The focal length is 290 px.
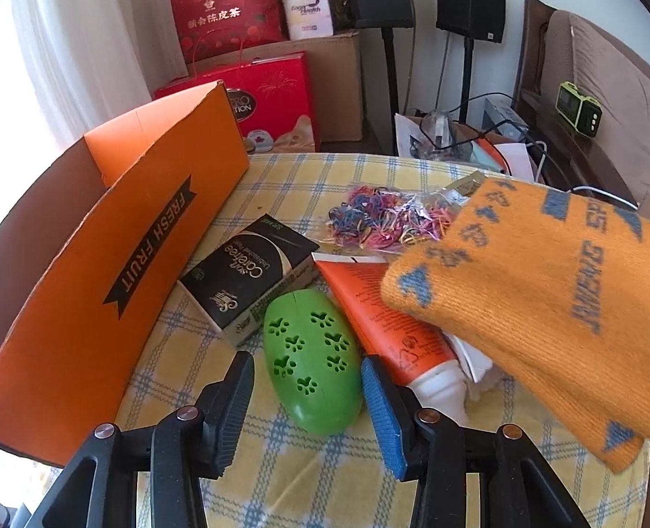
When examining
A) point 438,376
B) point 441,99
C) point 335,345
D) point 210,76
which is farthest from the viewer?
point 441,99

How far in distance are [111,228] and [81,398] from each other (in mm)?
90

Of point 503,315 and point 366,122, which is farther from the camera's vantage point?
point 366,122

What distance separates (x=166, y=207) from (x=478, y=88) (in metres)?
1.009

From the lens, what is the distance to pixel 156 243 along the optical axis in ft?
0.502

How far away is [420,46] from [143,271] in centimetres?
95.3

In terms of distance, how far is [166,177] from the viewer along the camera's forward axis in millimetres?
150

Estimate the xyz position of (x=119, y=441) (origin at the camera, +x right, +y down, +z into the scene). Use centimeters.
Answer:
(-5.7, 4.9, 5.4)

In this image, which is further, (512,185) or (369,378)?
(512,185)

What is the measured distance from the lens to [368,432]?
4.73 inches

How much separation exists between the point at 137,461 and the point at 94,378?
0.088m

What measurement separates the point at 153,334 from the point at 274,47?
58.9 centimetres

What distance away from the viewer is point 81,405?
0.096m

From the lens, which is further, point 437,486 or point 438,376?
point 438,376

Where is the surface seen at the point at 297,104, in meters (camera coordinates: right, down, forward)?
(-0.048, -0.309, 0.500)

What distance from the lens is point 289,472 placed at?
109 millimetres

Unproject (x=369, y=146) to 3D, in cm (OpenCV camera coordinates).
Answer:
(10.7, -27.5, 63.8)

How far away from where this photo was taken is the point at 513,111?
67.0cm

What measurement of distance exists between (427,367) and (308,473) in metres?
0.073

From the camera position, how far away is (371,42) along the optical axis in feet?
2.199

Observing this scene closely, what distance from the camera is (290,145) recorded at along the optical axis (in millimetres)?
576

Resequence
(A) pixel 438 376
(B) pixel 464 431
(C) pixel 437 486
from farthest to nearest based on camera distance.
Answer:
(A) pixel 438 376
(B) pixel 464 431
(C) pixel 437 486

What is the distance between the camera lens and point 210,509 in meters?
0.095
